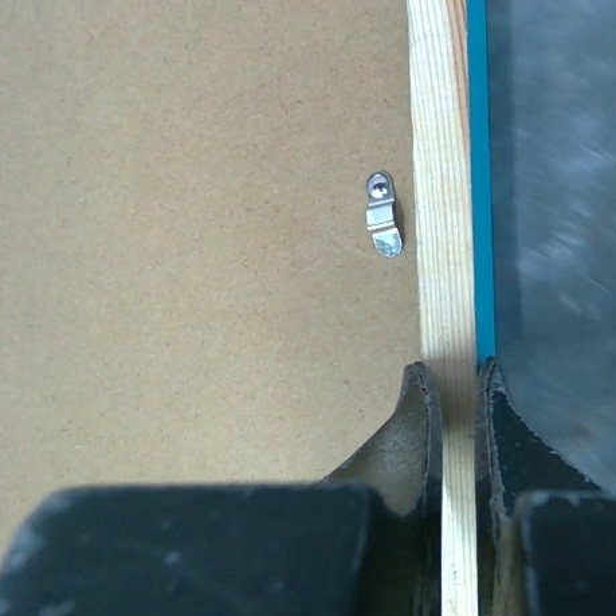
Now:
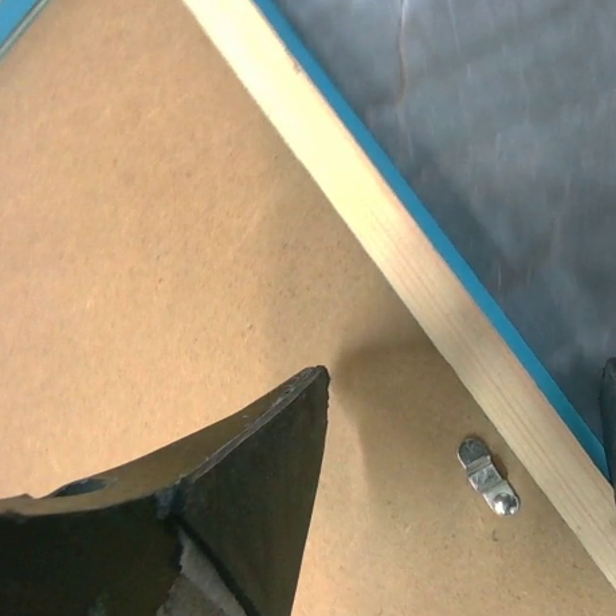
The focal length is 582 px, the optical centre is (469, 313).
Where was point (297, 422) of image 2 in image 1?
on the gripper
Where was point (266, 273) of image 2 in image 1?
out of view
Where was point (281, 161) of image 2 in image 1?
out of view
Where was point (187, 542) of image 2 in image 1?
on the gripper
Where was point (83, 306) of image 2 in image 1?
out of view
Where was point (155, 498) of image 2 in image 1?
on the gripper
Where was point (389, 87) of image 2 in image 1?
out of view
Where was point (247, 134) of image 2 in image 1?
out of view
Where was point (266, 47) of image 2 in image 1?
out of view
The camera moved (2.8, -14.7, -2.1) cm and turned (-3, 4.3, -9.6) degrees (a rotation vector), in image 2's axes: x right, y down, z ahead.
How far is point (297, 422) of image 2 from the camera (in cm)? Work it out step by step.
In image 1: it moves with the camera, so can't triangulate
Depth ≈ 11.8 cm
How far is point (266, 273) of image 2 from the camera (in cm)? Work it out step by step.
In image 1: out of view, so can't triangulate
Depth ≈ 16.8 cm
